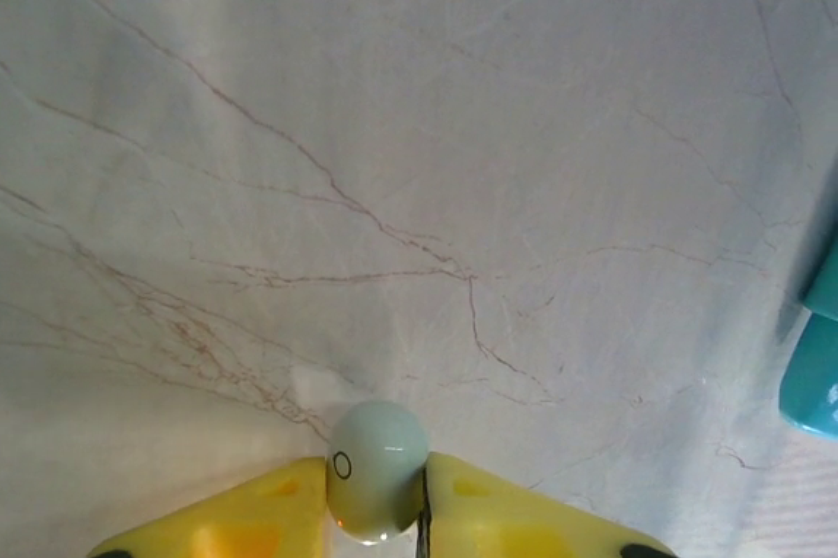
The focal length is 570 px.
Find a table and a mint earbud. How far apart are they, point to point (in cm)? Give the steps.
Table: at (343, 140), depth ≈ 8.0 cm
Mint earbud: at (376, 468), depth ≈ 8.4 cm
Difference across the image ≈ 4.8 cm
Depth difference = 8.4 - 8.0 = 0.4 cm
Total distance = √(difference across the image² + depth difference²) = √(4.8² + 0.4²) = 4.8 cm
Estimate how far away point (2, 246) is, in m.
0.063
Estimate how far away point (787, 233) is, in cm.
16.2
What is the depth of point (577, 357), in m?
0.128
